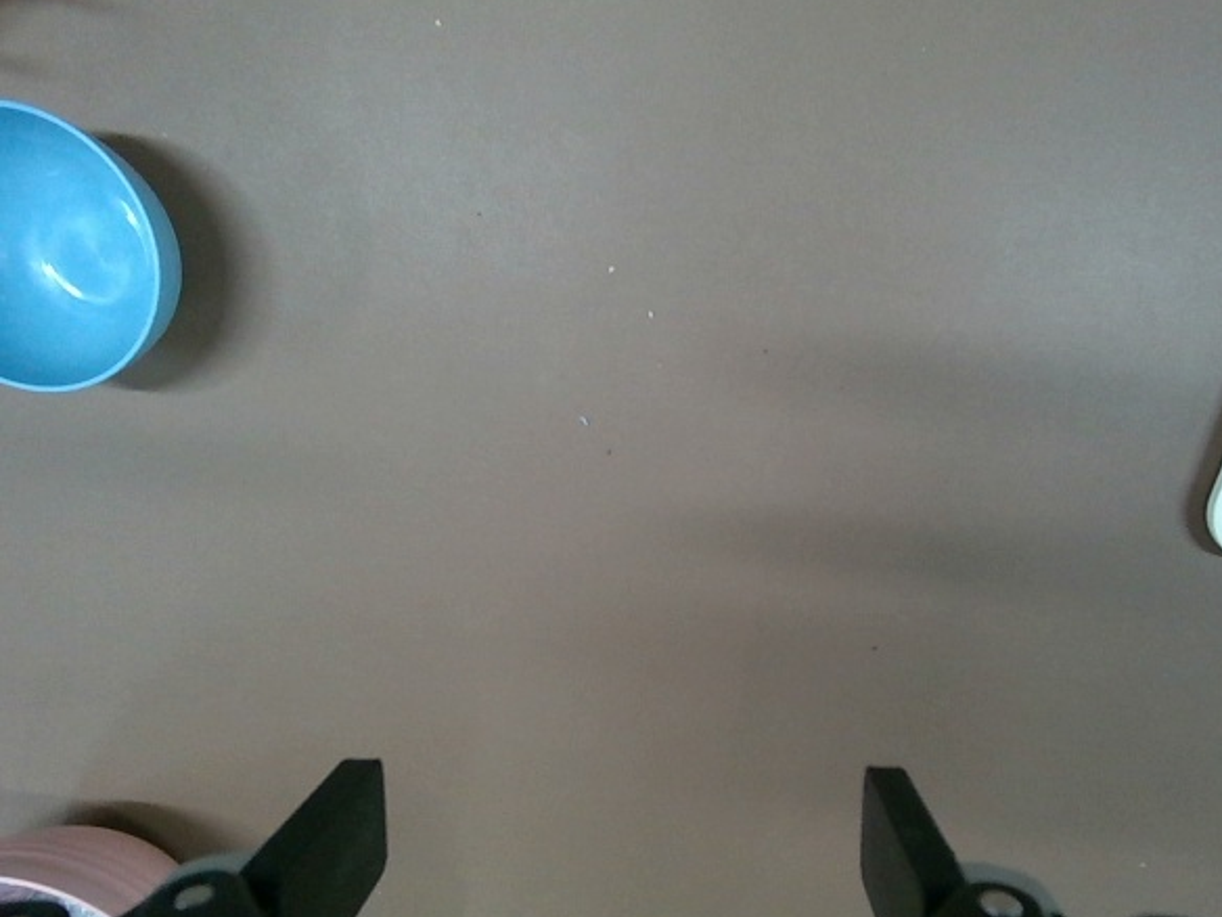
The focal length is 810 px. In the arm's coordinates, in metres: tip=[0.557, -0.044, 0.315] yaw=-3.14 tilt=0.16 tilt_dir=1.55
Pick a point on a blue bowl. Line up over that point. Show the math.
Blue bowl: at (91, 256)
Where the gripper would land: (659, 474)
Error right in the picture: about -0.302 m
Error up in the picture: about 0.129 m
Picture right, in the arm's axes = (cos(yaw), sin(yaw)) = (cos(-3.14), sin(-3.14)) = (-1.000, -0.002)
Picture up, in the arm's axes = (-sin(yaw), cos(yaw)) = (0.002, -1.000)
Move = error right * picture right + error up * picture up = -0.302 * (-1.000, -0.002) + 0.129 * (0.002, -1.000) = (0.302, -0.128) m
Goal = tip + move = (0.557, -0.044) + (0.302, -0.128) = (0.859, -0.172) m
Length of the move = sqrt(0.302^2 + (-0.128)^2) = 0.328 m
Already lined up (within 0.02 m)? 0.328 >= 0.02, so no
